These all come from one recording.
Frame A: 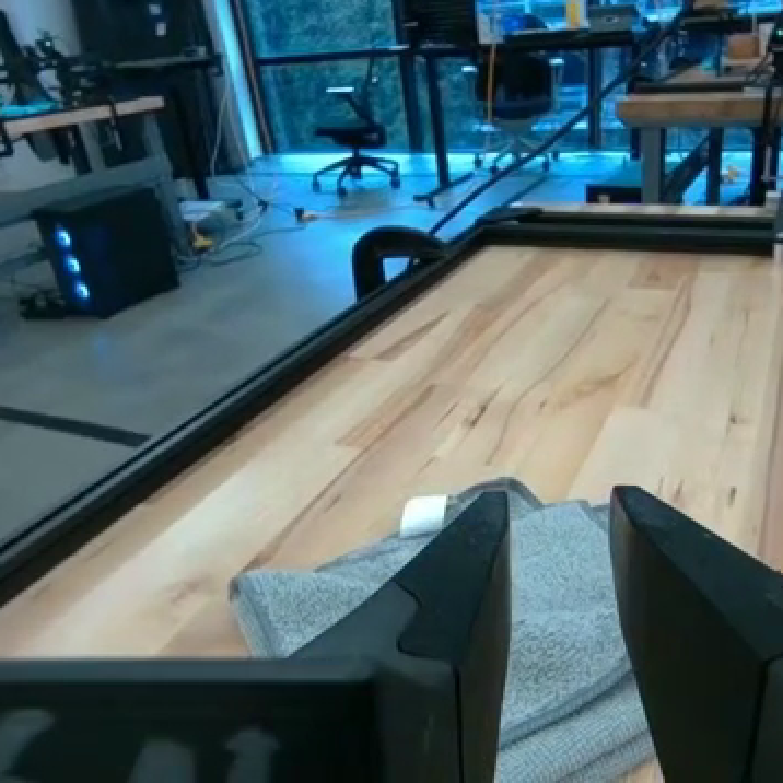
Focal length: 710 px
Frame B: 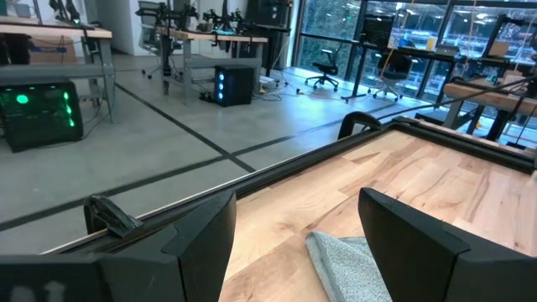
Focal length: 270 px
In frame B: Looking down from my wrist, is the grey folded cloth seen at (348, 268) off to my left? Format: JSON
{"result": false}
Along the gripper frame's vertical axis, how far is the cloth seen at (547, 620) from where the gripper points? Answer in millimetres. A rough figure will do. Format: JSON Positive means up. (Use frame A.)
{"up_mm": -115}
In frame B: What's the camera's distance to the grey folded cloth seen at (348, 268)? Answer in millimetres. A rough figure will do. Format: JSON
{"result_mm": 268}
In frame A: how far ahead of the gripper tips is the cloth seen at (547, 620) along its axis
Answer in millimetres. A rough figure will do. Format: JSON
{"result_mm": 126}
